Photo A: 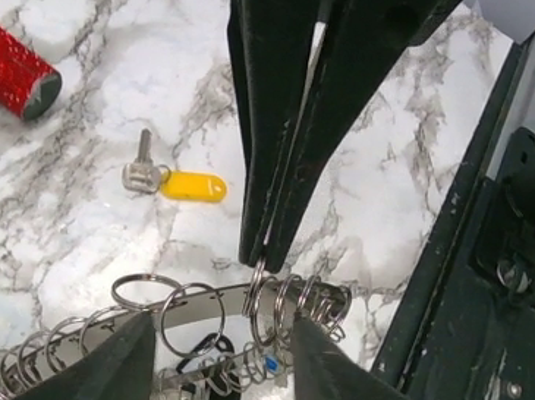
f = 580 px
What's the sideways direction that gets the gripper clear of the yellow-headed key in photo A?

right

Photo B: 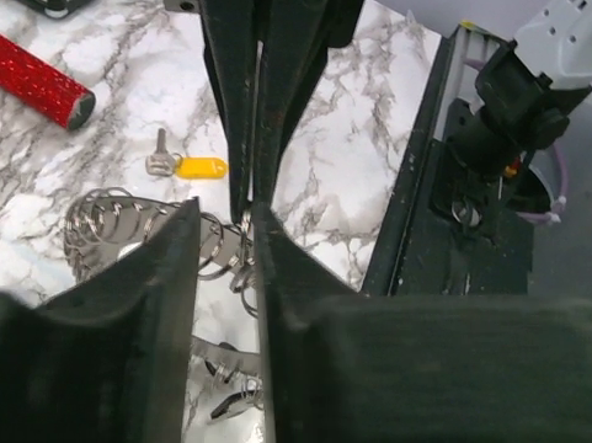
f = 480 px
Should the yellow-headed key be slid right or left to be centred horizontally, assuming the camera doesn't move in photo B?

right

